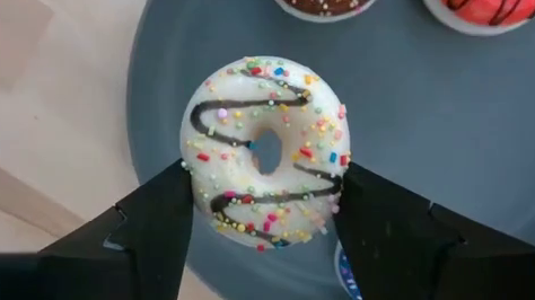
What's the depth of the grey plate in this frame, in mm? -> 143 millimeters.
how wide the cream donut at (264, 94) is, in mm? -> 42 millimeters.
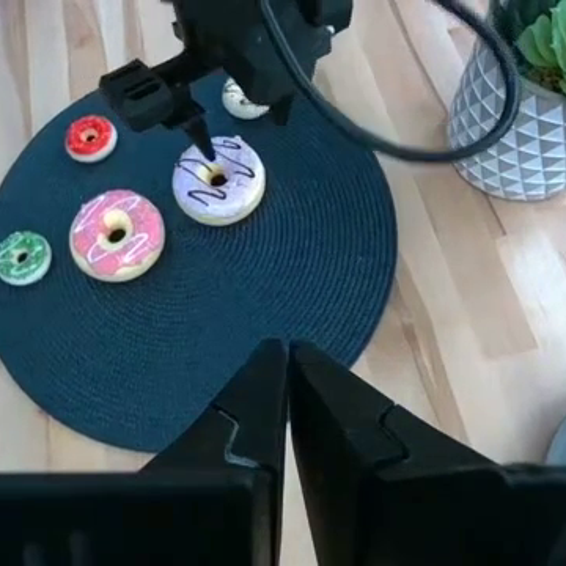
What's the depth of the white-frosted donut at (219, 187) in this frame, in mm? -> 443 millimeters.
how wide the white-frosted donut at (219, 187) is, in mm? -> 80 millimeters.
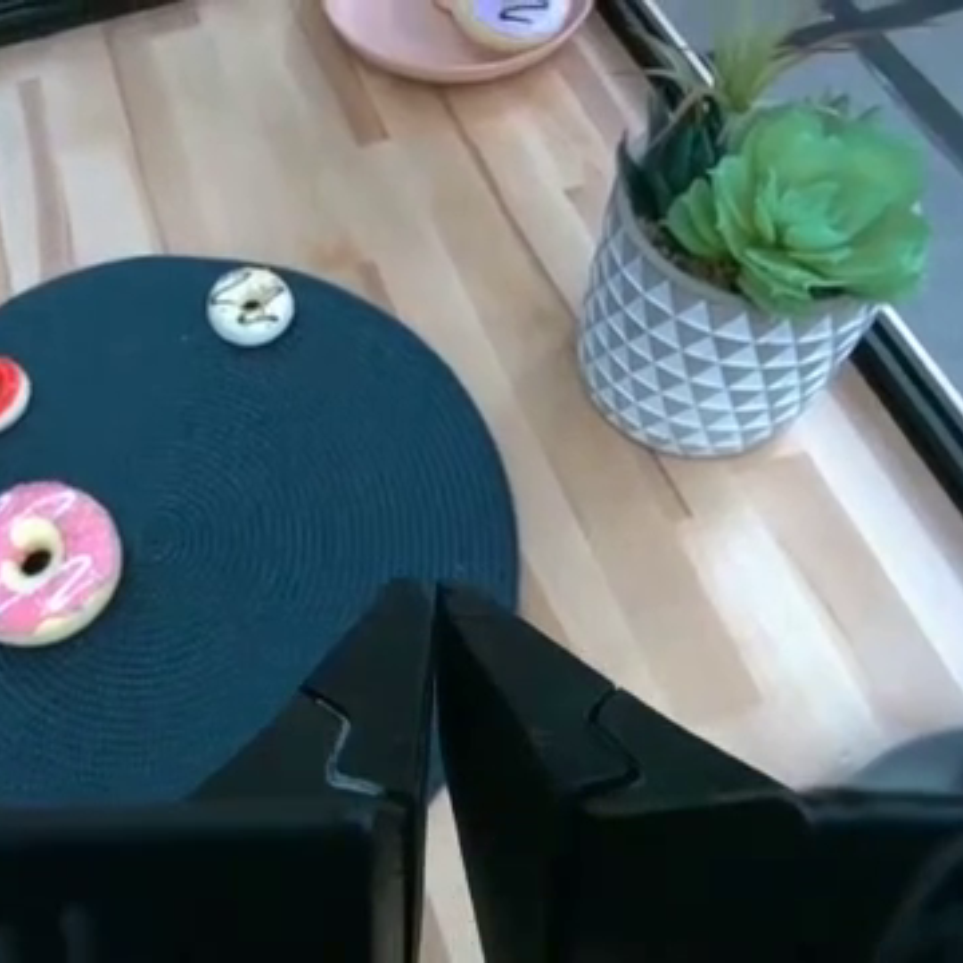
What's the depth of the pink donut at (36, 557) in this frame, in mm? -> 439 millimeters.
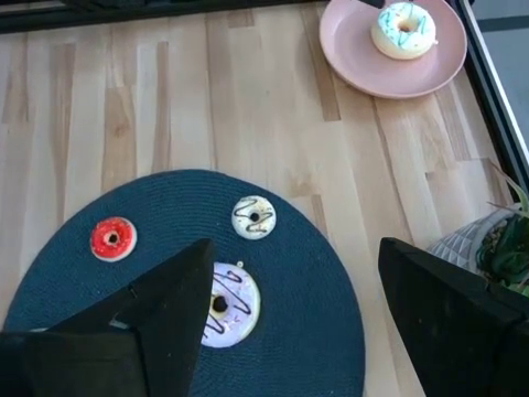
What's the depth of the white donut at (254, 218) in this frame, in mm? -> 402 millimeters.
